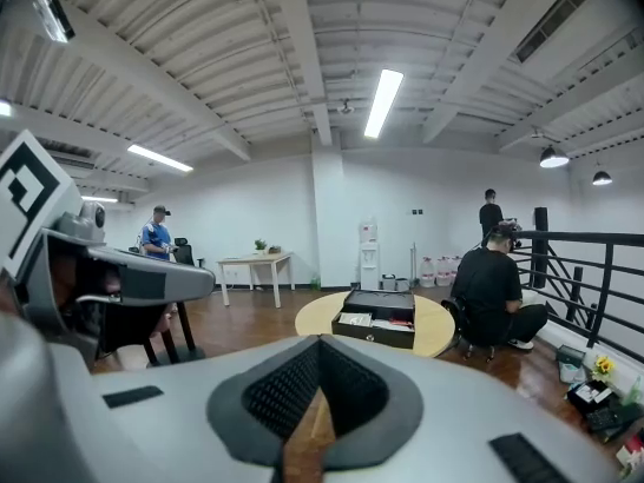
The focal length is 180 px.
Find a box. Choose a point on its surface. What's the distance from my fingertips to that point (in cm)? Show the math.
Where the fingertips would meet: pixel (306, 334), depth ≈ 10.7 cm
Box: pixel (382, 304), depth ≈ 56.0 cm
Forward = object depth − fingertip depth = 56.0 − 10.7 = 45.3 cm
Right of the fingertips ≈ 22.2 cm
Down from the fingertips ≈ 12.7 cm
Distance = √(forward² + right² + down²) = √(45.3² + 22.2² + 12.7²) = 52.0 cm
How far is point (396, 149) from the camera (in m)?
2.894
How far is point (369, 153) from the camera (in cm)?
298.7
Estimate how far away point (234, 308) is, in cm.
255.4
